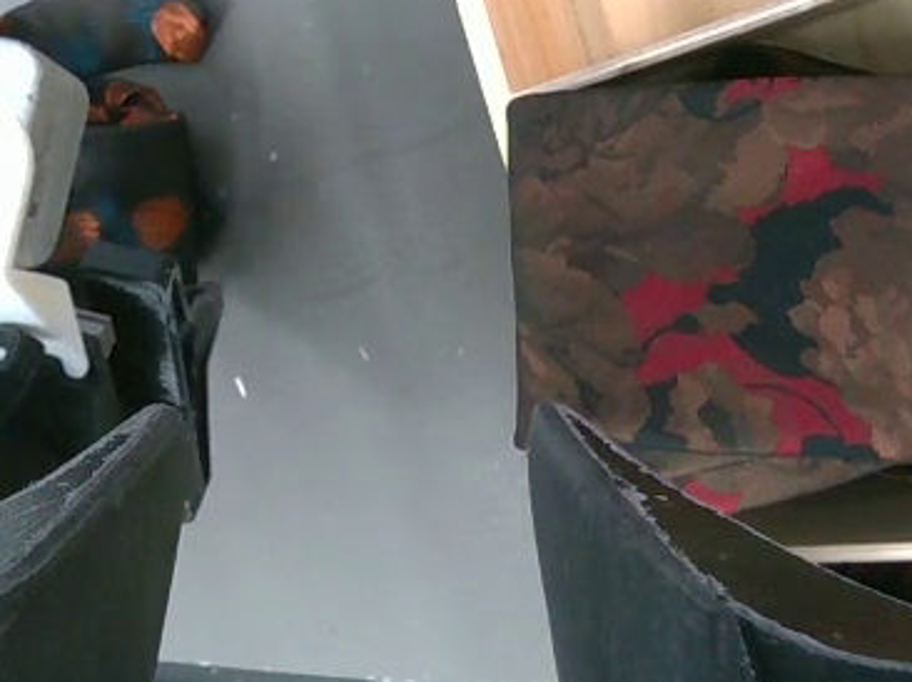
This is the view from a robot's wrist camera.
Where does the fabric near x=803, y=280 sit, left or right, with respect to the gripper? right
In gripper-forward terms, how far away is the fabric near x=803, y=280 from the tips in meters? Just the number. 0.030
